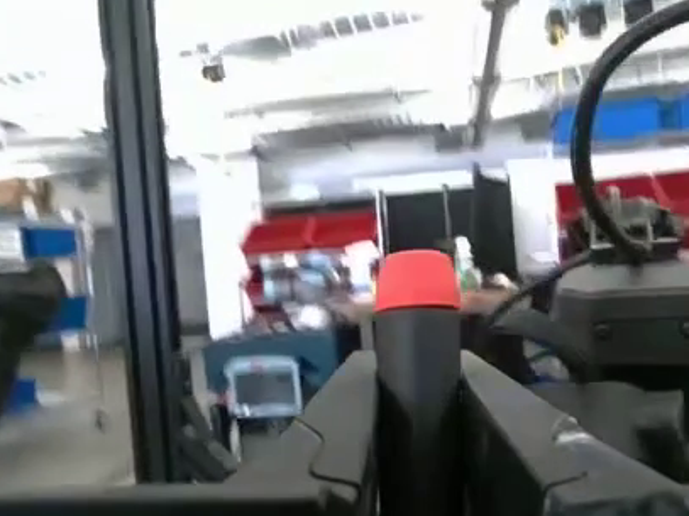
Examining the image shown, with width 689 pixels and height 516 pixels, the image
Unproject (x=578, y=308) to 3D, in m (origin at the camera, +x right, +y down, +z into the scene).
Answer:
(0.088, 0.019, 0.202)

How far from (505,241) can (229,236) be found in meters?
2.216

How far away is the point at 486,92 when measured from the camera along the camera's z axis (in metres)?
3.842

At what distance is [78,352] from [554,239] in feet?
13.421

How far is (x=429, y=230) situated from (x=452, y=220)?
0.172 meters

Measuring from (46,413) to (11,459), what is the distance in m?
0.538

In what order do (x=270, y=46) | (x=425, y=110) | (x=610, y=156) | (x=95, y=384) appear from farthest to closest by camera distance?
(x=95, y=384) → (x=425, y=110) → (x=270, y=46) → (x=610, y=156)

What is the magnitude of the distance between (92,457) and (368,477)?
4024 mm

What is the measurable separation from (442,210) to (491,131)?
1016 mm

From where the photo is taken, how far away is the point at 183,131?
455.6 centimetres

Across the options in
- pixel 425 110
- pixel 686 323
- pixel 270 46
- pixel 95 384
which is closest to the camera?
pixel 686 323

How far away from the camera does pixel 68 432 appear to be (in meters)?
4.190

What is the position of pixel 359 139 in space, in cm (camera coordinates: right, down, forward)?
(13.1, -97.4, 453.2)

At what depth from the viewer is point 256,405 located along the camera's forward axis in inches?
95.54

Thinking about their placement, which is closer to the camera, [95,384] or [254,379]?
[254,379]

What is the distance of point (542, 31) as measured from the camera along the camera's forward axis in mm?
3623

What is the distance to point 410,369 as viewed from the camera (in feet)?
0.287

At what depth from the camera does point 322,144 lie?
4612mm

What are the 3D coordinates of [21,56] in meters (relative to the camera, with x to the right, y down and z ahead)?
(-2.199, -1.370, 3.799)

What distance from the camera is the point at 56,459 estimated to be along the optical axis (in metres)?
3.542

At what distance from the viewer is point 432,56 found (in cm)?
376.2

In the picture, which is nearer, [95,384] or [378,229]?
[378,229]

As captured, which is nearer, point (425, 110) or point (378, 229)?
point (378, 229)
